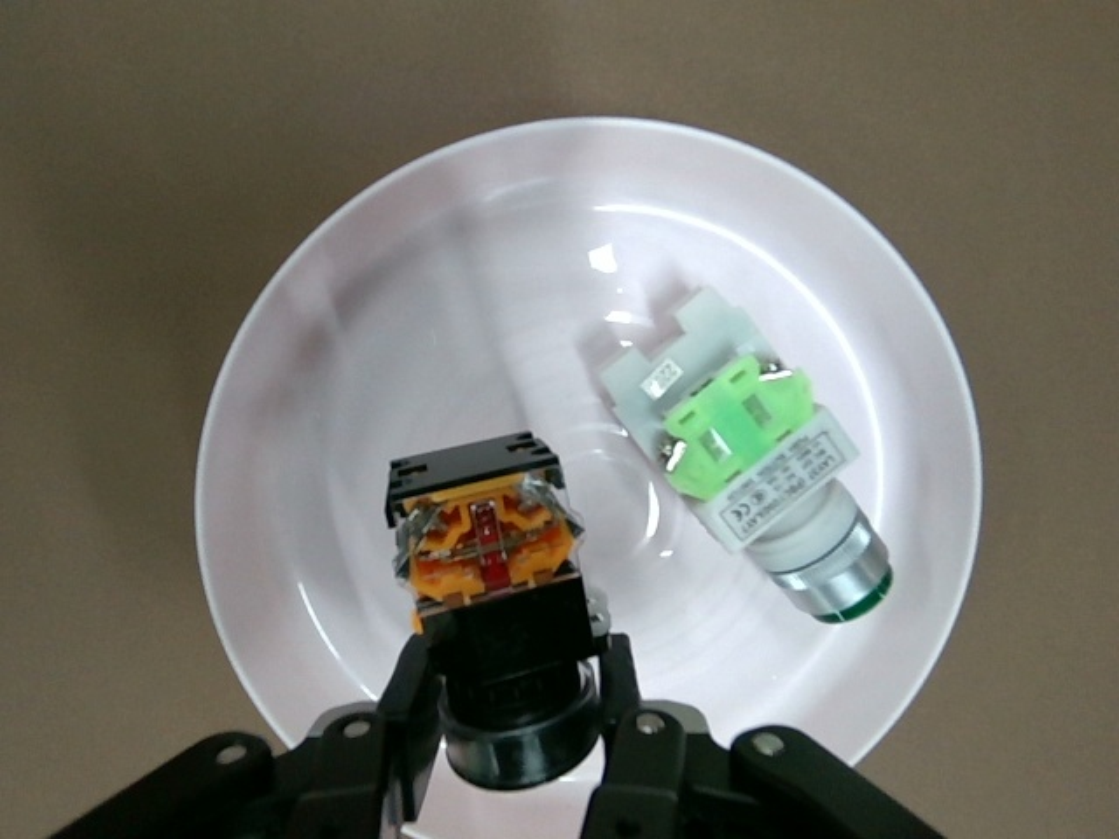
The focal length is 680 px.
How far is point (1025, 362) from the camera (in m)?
0.177
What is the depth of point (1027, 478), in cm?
18.3
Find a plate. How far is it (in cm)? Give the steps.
Pixel: (451, 310)
Edge pixels: (205, 423), (978, 447)
Span in pixels = sqrt((978 - 205)^2 + (447 - 423)^2) = 773 px
Real span ≈ 17.7 cm
Depth = focal length * real span / span in pixels = 680 * 17.7 / 773 = 15.6 cm
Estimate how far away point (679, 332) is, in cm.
15.7
